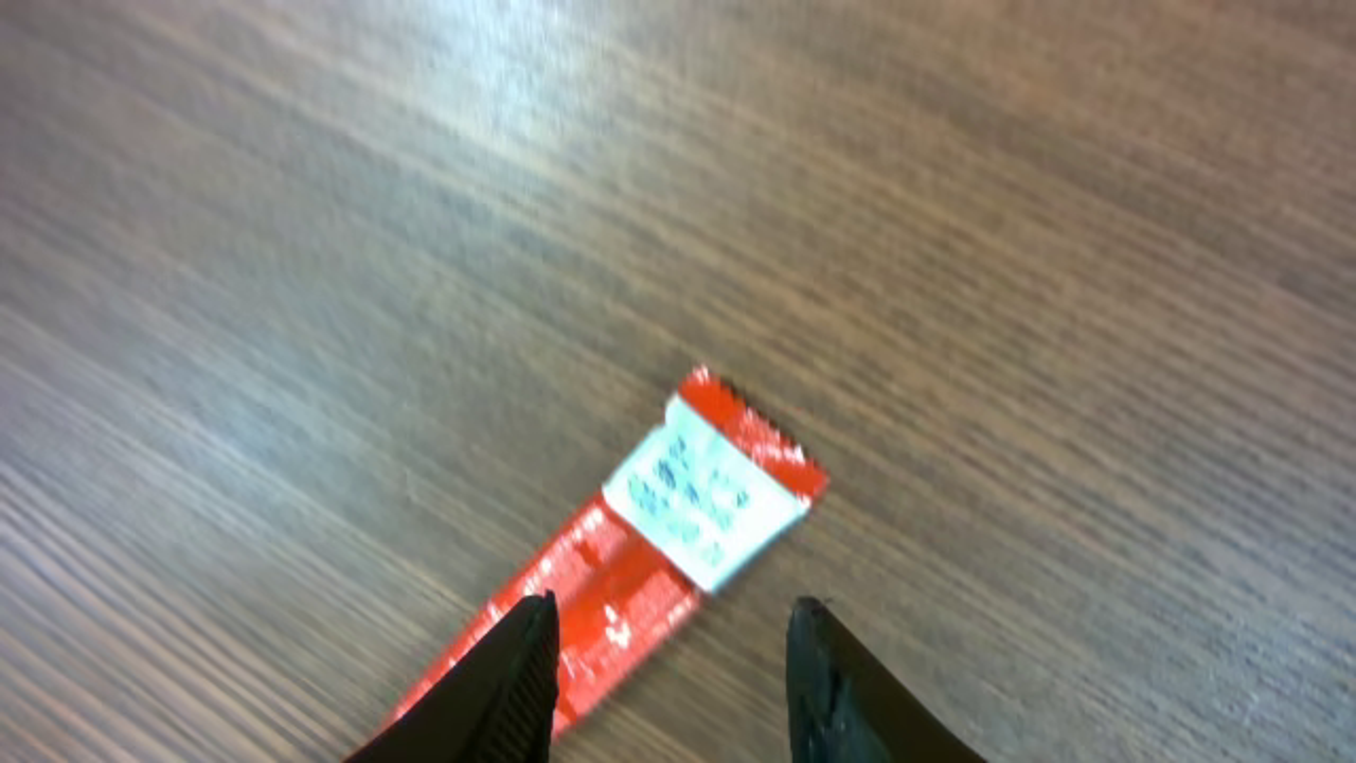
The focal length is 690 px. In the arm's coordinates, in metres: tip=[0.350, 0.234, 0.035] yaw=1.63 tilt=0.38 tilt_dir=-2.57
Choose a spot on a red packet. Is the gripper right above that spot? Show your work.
Red packet: pixel (717, 484)
Going straight down, the gripper lands at: (710, 540)
Error right in the image ≈ 0.001 m
Error up in the image ≈ 0.011 m
Image right, in the arm's axes = (cos(yaw), sin(yaw)) = (cos(1.63), sin(1.63)) = (-0.059, 0.998)
Image up, in the arm's axes = (-sin(yaw), cos(yaw)) = (-0.998, -0.059)
Move = error right × image right + error up × image up = 0.001 × (-0.059, 0.998) + 0.011 × (-0.998, -0.059) = (-0.011, 0.000) m
Target = tip + move = (0.350, 0.234) + (-0.011, 0.000) = (0.339, 0.234) m
Distance to move = √((-0.011)² + 0.000²) = 0.011 m
Lined up (within 0.02 m)? 0.011 < 0.02, so yes
